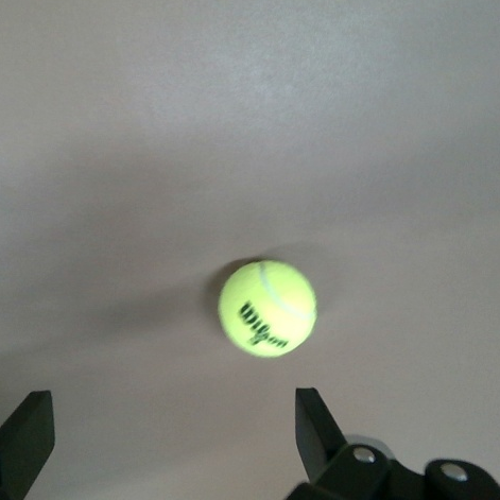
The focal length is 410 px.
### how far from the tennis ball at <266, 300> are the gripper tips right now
11.9 cm

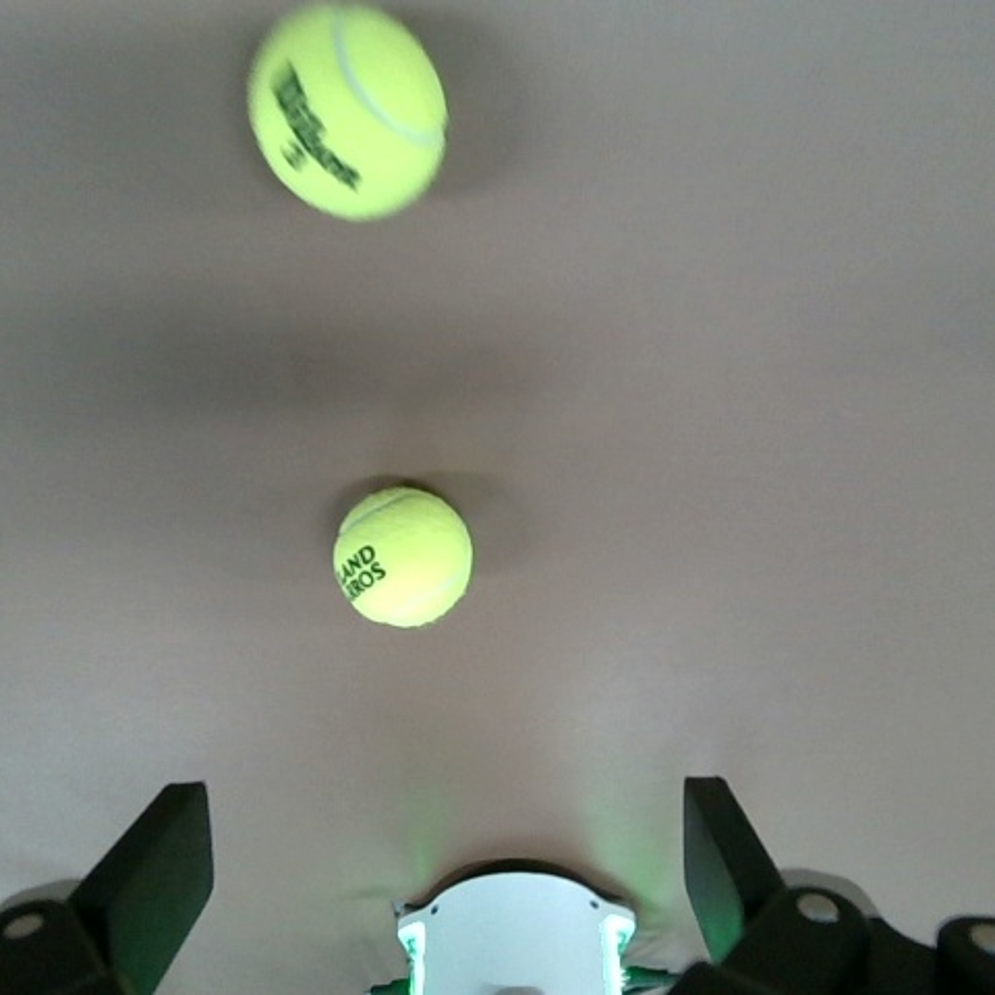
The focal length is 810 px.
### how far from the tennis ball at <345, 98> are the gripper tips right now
21.5 cm

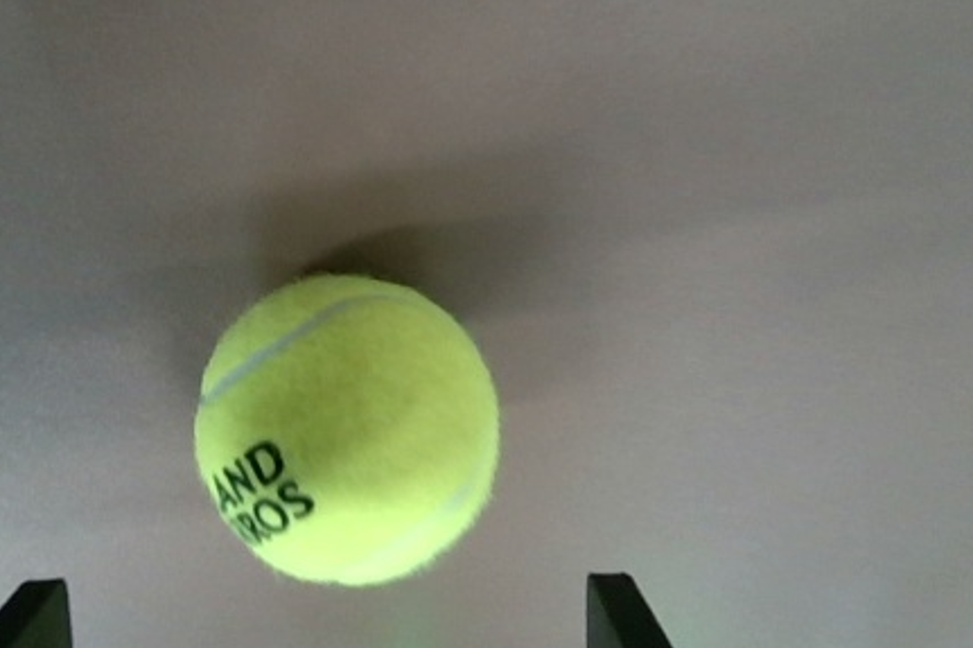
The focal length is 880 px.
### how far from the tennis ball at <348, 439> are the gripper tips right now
3.0 cm

